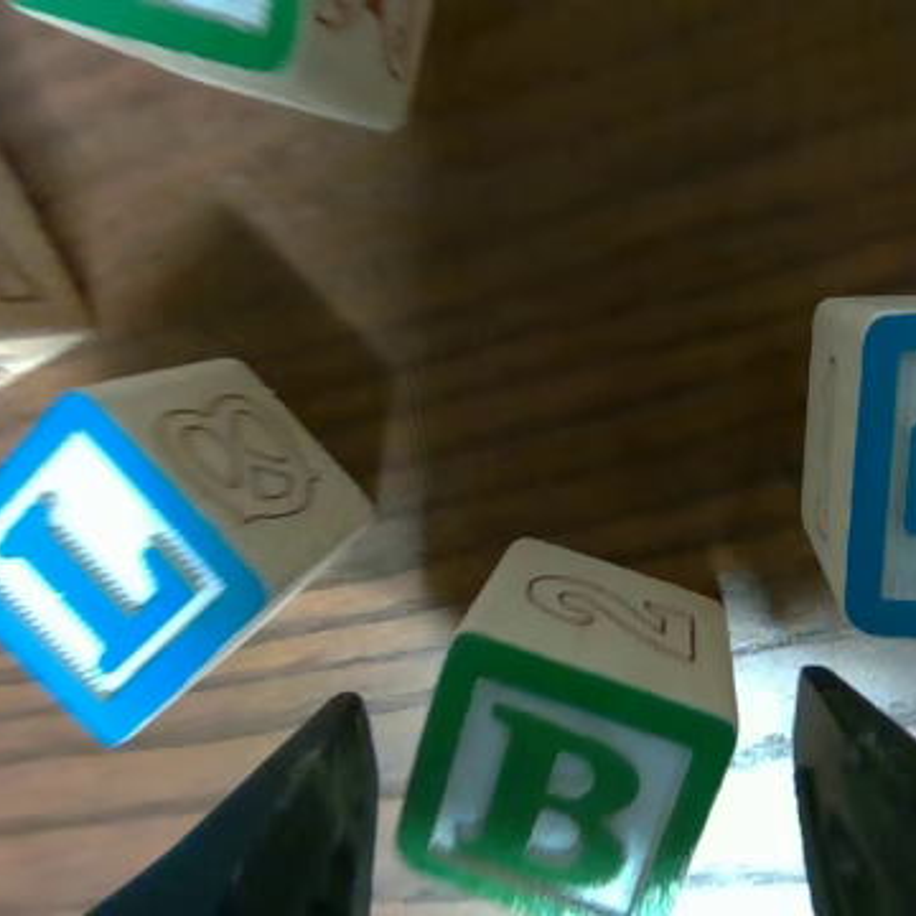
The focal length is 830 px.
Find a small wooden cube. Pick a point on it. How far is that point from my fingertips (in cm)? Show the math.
Where the fingertips would meet: pixel (560, 757), depth ≈ 9.5 cm
Small wooden cube: pixel (583, 723), depth ≈ 8.3 cm
Forward = object depth − fingertip depth = 8.3 − 9.5 = -1.2 cm
Right of the fingertips ≈ 0.2 cm
Down from the fingertips ≈ -0.8 cm
Total distance = √(forward² + right² + down²) = √((-1.2)² + 0.2² + (-0.8)²) = 1.5 cm
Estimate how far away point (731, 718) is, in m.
0.08
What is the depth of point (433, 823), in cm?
8.8
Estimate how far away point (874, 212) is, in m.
0.10
